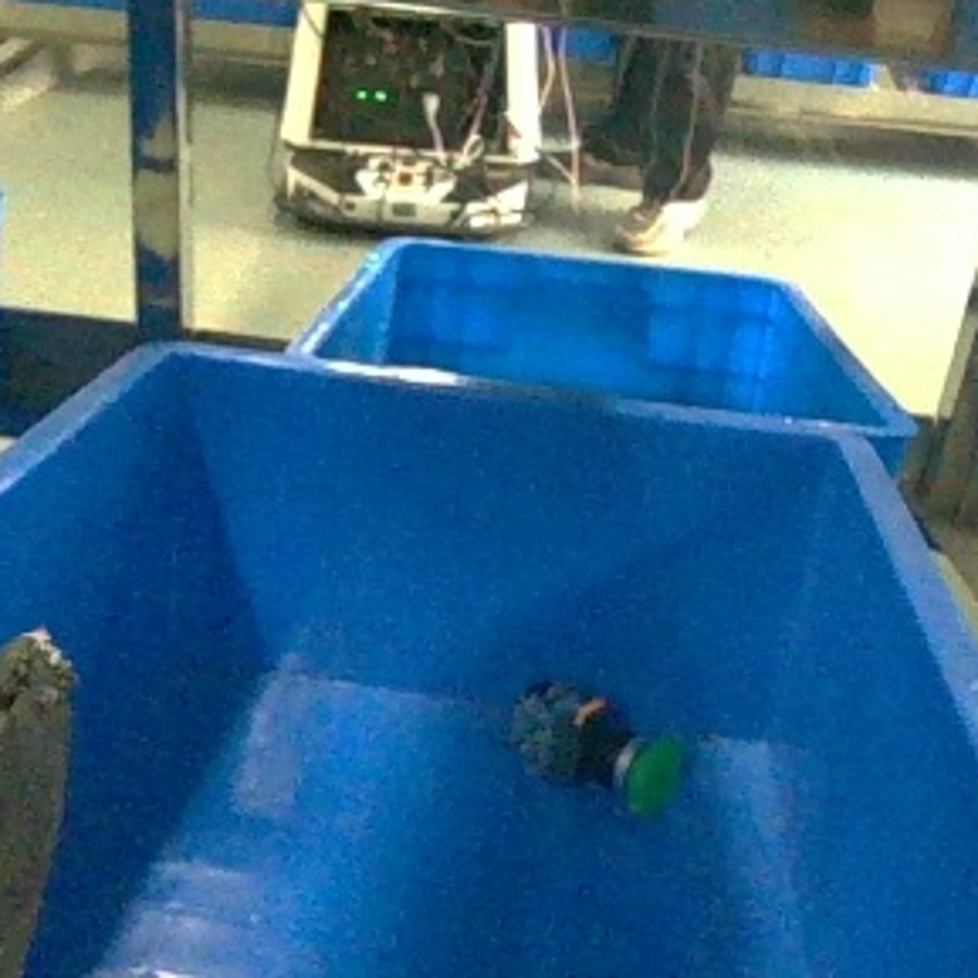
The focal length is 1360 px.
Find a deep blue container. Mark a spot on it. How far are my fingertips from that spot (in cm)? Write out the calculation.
Where the fingertips would meet: at (629, 682), depth: about 10.1 cm
Deep blue container: at (708, 340), depth: about 110.1 cm
Ahead = object depth - fingertip depth = 110.1 - 10.1 = 100.0 cm
Right of the fingertips: about 15.3 cm
Down from the fingertips: about -5.3 cm
Total distance = sqrt(ahead^2 + right^2 + down^2) = sqrt(100.0^2 + 15.3^2 + (-5.3)^2) = 101.3 cm
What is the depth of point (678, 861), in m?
0.589
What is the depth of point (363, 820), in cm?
59.8
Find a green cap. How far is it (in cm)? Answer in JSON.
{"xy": [651, 780], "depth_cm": 61.3}
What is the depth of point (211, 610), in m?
0.687
